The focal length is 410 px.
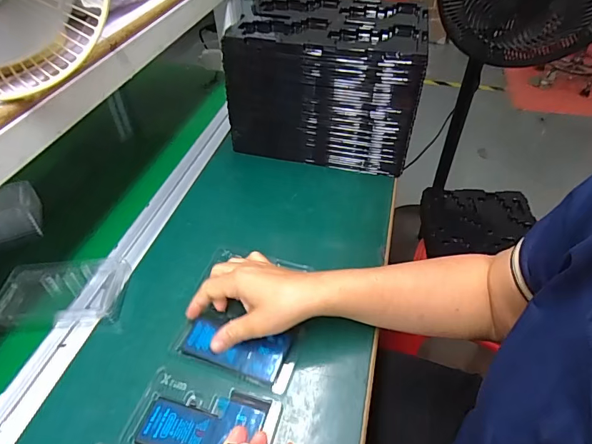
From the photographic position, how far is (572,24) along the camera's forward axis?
26.89 inches

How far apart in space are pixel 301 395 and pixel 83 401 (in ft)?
0.657

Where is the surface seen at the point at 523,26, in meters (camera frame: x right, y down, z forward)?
(0.424, -0.364, 0.710)

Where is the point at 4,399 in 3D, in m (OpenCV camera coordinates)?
(-0.273, 0.165, 0.422)

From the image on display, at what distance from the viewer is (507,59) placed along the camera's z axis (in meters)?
0.774

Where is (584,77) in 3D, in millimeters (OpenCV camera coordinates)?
(1460, -732, 1934)

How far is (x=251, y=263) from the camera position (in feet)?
1.432

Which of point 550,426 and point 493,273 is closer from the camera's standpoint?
point 550,426

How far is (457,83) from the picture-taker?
86.18 inches

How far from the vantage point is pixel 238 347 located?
0.432m

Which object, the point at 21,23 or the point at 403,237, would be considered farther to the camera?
the point at 403,237

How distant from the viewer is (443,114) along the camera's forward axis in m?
2.199

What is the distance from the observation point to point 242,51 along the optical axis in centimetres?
53.9

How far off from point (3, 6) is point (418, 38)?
470 millimetres

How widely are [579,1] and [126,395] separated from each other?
0.875 m

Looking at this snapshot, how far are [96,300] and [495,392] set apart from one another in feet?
1.392

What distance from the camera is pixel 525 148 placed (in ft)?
6.295

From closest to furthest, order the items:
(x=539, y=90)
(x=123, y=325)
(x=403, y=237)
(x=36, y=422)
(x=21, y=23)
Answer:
1. (x=21, y=23)
2. (x=36, y=422)
3. (x=123, y=325)
4. (x=403, y=237)
5. (x=539, y=90)

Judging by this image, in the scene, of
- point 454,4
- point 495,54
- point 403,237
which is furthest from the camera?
point 403,237

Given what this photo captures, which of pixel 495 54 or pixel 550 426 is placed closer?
pixel 550 426

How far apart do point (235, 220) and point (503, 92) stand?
1.933 metres

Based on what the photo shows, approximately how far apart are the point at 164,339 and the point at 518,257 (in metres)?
0.358

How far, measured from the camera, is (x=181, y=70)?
2.892 ft
